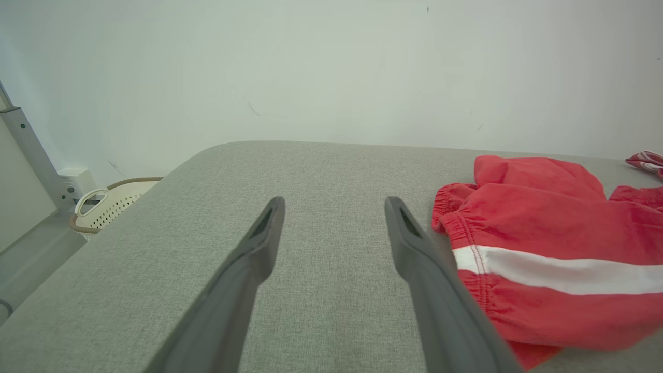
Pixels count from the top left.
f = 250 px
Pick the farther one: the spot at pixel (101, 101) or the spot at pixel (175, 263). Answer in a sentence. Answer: That's the spot at pixel (101, 101).
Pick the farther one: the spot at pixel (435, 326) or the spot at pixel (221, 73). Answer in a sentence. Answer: That's the spot at pixel (221, 73).
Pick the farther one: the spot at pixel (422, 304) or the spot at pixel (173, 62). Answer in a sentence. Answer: That's the spot at pixel (173, 62).
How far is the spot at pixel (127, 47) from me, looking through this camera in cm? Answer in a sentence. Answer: The spot at pixel (127, 47) sits about 55 centimeters away.
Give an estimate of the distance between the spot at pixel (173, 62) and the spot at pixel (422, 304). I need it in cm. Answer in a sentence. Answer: I get 69 centimeters.
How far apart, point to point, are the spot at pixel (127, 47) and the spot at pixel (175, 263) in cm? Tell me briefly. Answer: 59 centimeters or so.
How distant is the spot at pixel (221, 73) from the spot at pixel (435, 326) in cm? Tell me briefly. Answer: approx 63 centimeters
